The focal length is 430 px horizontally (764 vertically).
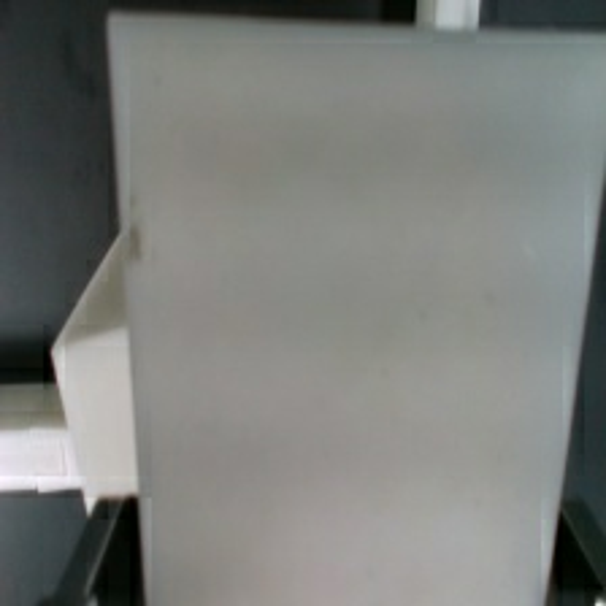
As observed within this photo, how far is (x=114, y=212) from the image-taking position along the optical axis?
0.231 metres

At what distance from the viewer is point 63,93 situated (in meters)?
0.218

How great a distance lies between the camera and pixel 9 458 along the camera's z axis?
23.9cm

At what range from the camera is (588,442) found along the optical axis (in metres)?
0.291

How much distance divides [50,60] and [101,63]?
25 mm

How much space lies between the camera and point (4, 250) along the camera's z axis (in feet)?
0.757

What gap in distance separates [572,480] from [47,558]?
0.350m

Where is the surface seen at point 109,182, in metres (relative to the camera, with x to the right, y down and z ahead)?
(-0.105, -0.035, 0.228)

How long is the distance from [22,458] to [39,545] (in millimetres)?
50

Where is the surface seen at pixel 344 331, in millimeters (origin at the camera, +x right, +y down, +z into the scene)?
(6, 3, 65)

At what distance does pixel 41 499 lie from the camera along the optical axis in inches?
10.39

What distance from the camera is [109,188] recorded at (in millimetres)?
229

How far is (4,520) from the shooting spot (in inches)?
10.39

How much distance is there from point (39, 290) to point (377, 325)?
234mm

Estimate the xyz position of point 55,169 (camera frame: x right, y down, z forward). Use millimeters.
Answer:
(-132, -38, 226)

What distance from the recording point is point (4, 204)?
226 mm

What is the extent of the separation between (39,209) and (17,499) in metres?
0.107
